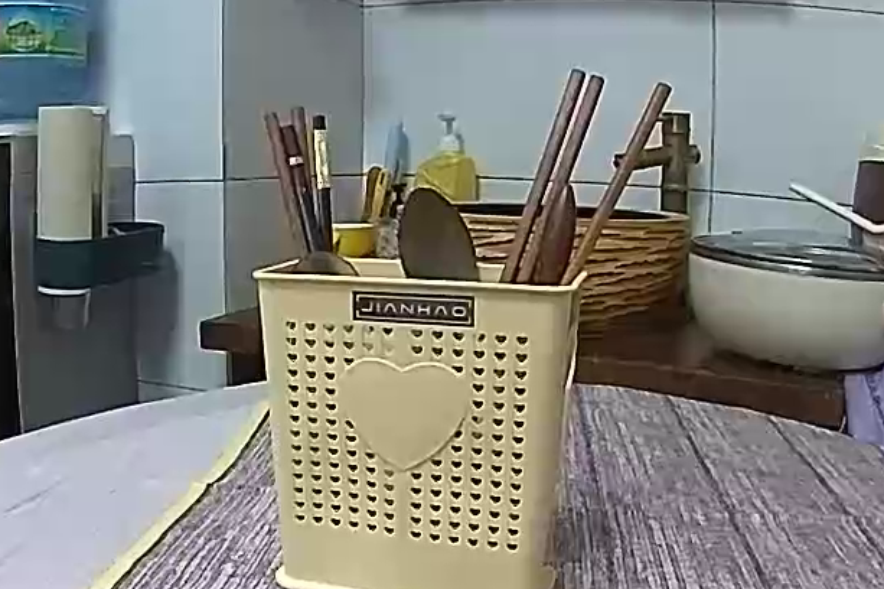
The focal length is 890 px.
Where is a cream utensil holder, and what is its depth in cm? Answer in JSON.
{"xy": [417, 442], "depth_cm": 38.7}
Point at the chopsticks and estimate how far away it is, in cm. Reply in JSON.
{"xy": [561, 175], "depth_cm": 40.8}
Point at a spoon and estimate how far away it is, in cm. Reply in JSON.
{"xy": [434, 233], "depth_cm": 41.8}
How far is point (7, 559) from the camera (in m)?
0.452
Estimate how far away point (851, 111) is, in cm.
111.1
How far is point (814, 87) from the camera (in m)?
1.127
